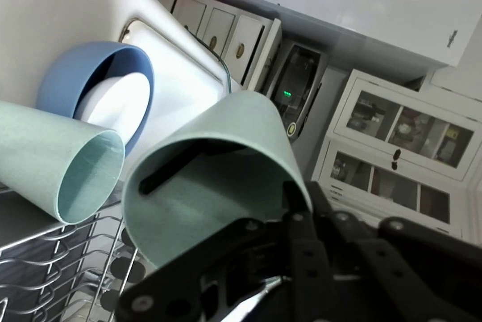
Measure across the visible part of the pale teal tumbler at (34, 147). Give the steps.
Real size ≈ 7.3 cm
Edges: (21, 195), (44, 111)
Size in pixels = √((44 - 21)² + (195 - 111)²) = 87 px
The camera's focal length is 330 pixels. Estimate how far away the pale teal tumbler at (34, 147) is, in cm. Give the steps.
Distance = focal length · real size / size in pixels = 330 · 7.3 / 87 = 27.7 cm
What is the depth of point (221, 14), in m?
1.486
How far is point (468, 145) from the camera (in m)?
1.606
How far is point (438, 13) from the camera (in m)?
1.338
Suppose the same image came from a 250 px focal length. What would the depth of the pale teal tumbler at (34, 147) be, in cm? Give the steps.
Distance = focal length · real size / size in pixels = 250 · 7.3 / 87 = 21.0 cm
